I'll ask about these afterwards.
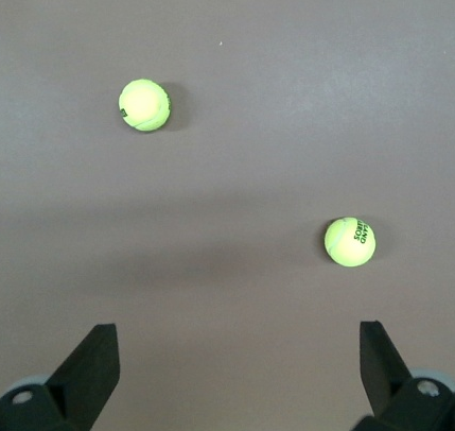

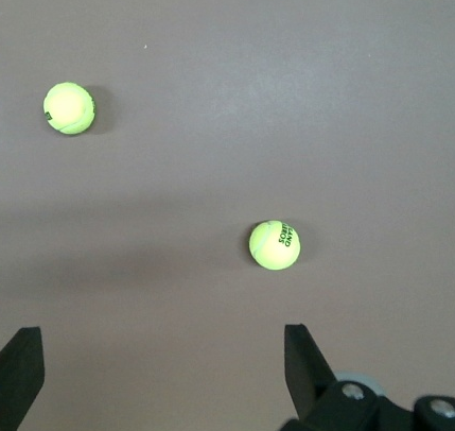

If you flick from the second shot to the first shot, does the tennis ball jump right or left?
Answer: Right
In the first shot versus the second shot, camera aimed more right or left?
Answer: Left
